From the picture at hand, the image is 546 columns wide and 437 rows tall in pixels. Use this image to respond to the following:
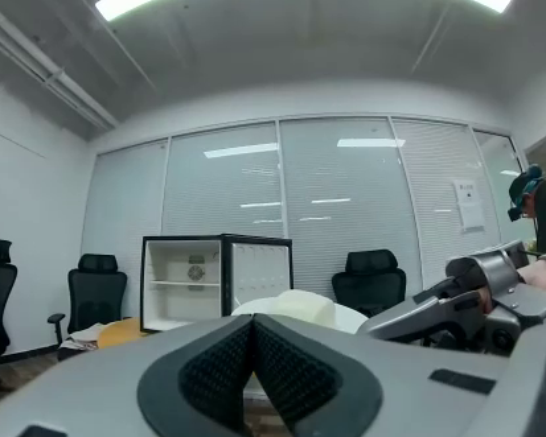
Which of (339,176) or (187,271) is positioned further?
(339,176)

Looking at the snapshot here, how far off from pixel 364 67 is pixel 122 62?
2.84 meters

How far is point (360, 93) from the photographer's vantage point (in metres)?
1.75

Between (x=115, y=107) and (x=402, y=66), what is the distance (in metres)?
3.60

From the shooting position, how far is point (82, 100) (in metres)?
1.34

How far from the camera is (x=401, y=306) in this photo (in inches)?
6.11

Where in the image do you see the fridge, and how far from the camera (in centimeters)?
(212, 277), 96.4 centimeters

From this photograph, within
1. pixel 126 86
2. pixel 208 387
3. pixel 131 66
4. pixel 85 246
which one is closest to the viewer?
pixel 208 387

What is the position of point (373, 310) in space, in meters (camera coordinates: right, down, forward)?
(0.627, 0.566, 1.114)

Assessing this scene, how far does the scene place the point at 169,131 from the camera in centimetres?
177.2

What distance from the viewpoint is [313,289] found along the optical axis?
1370 mm

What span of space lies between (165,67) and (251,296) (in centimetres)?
284.5

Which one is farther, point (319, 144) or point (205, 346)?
point (319, 144)

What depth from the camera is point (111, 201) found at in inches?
64.82

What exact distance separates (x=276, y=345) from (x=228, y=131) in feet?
6.25

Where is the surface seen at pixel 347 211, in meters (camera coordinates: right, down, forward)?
(0.563, -0.050, 1.485)

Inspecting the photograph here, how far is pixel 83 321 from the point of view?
41.95 inches

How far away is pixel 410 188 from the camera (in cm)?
149.5
